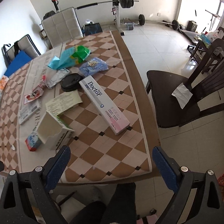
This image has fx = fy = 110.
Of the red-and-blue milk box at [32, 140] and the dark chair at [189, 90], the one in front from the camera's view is the red-and-blue milk box.
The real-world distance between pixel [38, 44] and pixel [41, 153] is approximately 181.6 cm.
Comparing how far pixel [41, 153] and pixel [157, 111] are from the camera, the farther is pixel [157, 111].
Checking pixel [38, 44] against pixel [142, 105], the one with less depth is pixel [142, 105].
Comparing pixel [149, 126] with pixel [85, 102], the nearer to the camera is pixel [149, 126].
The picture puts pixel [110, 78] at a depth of 34.1 cm.
